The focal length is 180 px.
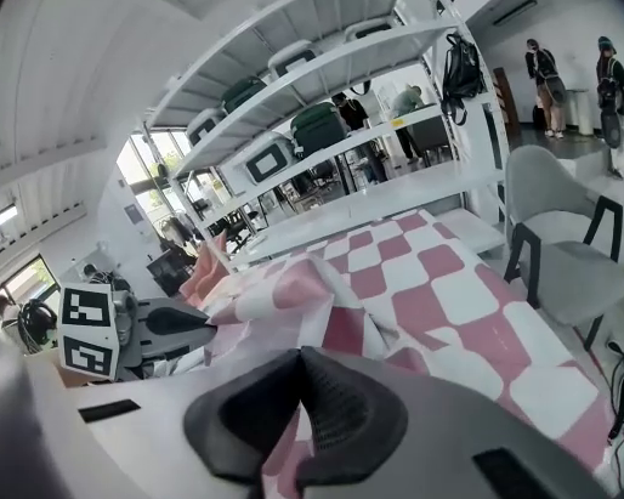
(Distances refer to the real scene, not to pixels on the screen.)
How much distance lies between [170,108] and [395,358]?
1.66 m

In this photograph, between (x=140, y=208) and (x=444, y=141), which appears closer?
(x=444, y=141)

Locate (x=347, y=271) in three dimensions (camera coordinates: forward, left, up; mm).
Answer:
(389, -77, -47)

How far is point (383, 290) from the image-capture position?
29.3 cm

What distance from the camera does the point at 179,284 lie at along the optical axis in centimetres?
338.1

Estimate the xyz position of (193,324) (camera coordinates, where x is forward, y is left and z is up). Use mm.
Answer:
(217, 166, -106)

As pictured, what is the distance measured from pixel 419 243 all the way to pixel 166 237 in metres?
5.06

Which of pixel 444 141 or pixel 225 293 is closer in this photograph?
pixel 225 293

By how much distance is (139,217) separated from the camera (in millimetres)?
3171

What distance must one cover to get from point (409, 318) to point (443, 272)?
0.10 m

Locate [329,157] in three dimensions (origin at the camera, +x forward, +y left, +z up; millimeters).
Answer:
(872, -91, 466)

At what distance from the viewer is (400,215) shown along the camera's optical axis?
0.49 meters

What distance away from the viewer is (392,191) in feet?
3.75

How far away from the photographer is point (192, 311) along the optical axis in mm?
223

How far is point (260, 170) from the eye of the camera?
1027mm

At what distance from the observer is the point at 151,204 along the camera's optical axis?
12.028 feet

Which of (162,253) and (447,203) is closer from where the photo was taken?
(447,203)

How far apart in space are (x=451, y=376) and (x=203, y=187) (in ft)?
4.73

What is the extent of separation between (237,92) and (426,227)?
126.2 centimetres

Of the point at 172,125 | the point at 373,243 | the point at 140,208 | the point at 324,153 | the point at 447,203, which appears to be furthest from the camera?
the point at 140,208

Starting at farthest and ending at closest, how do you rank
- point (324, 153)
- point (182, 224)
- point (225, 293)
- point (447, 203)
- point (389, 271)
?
point (182, 224) > point (447, 203) > point (324, 153) > point (225, 293) > point (389, 271)

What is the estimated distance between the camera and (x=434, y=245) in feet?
1.06

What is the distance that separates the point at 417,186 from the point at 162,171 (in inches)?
66.58
